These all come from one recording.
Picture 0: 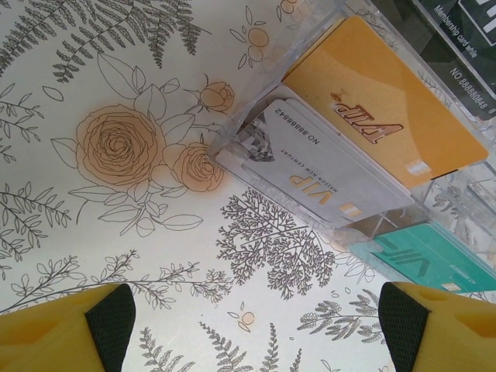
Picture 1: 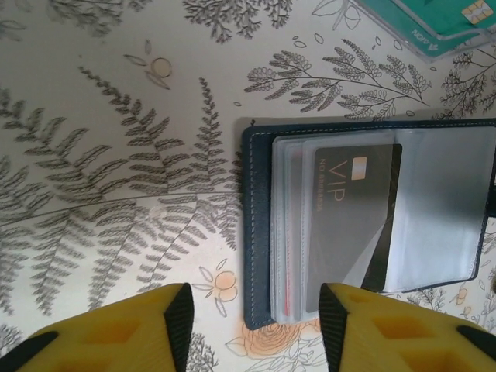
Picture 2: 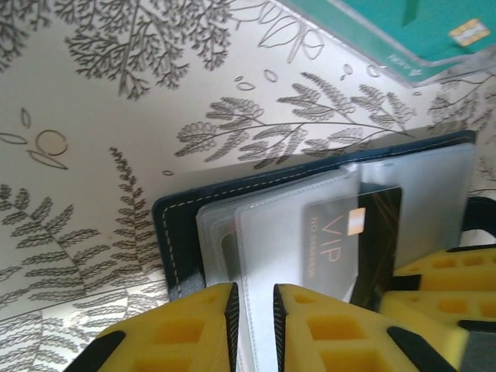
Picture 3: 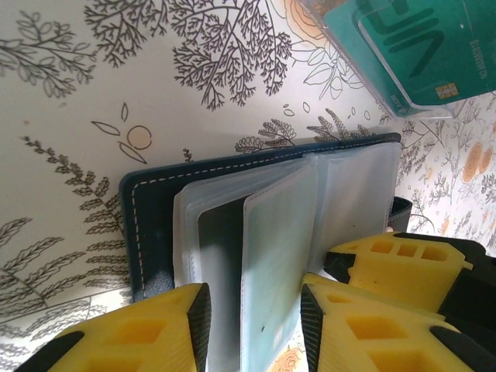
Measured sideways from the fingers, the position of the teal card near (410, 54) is 0.064 m to the right.
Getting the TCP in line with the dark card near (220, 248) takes 0.012 m to the left and 0.005 m up.
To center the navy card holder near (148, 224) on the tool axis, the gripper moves 0.034 m to the left and 0.020 m up.
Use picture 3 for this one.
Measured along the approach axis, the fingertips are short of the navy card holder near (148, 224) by 0.010 m.
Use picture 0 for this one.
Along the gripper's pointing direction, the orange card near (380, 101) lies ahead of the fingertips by 0.055 m.
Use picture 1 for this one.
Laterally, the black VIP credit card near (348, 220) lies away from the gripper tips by 0.048 m to the right.
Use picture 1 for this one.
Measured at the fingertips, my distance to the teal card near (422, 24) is 0.145 m.
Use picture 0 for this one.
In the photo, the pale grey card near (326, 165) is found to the right of the gripper.
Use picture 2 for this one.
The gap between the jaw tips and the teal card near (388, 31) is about 0.102 m.
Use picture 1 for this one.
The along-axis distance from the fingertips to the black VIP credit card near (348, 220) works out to 0.060 m.
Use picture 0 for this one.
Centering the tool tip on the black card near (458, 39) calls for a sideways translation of 0.083 m to the right.
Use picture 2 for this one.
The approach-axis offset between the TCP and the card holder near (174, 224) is 0.015 m.
